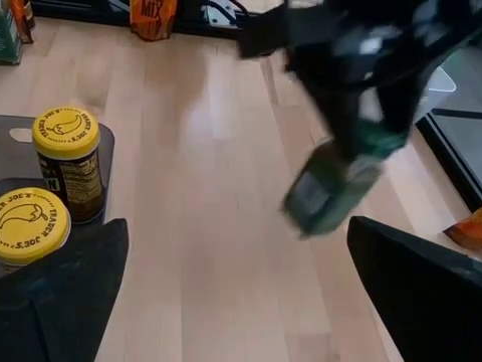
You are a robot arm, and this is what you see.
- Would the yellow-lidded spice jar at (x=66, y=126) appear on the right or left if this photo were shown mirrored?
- Right.
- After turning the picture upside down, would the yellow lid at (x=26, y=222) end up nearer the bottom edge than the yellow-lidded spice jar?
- No.
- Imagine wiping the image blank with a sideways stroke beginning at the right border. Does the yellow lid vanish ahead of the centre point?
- No.
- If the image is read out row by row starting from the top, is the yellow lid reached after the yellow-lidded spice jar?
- Yes.
